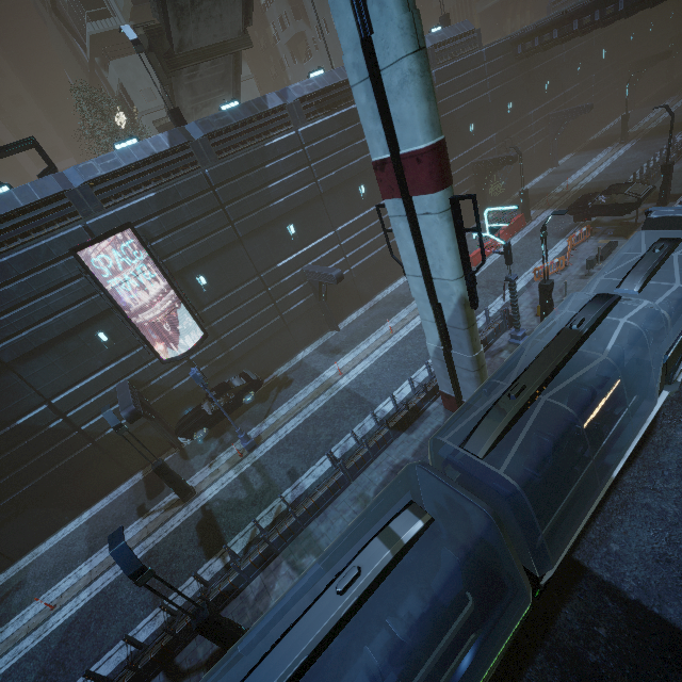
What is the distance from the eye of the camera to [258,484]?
15.2m

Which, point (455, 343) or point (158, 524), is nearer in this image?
point (455, 343)

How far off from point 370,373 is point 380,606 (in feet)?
40.0

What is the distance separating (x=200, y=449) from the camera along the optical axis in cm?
1875

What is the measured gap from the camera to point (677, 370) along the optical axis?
10867mm

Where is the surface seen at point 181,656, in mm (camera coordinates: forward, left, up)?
(10680, 4989, -9895)

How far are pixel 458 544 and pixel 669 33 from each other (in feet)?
223

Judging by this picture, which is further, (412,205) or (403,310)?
(403,310)

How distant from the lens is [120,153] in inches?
627

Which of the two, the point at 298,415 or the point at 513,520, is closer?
the point at 513,520

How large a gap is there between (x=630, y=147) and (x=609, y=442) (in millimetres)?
35788

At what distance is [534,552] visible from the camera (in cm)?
827

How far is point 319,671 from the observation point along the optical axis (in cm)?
655

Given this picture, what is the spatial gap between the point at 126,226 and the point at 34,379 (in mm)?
8173

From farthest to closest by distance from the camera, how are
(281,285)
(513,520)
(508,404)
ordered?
(281,285), (513,520), (508,404)

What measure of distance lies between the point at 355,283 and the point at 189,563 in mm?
18512

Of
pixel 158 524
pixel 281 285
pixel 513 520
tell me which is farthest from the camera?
pixel 281 285

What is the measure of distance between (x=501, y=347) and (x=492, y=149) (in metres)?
21.8

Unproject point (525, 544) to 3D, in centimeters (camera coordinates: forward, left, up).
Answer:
(848, -460, -505)

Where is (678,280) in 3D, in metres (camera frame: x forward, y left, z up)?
(9.78, -9.67, 1.73)

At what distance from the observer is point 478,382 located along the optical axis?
1202cm

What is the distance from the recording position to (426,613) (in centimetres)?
660

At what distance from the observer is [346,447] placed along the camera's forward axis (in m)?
15.1
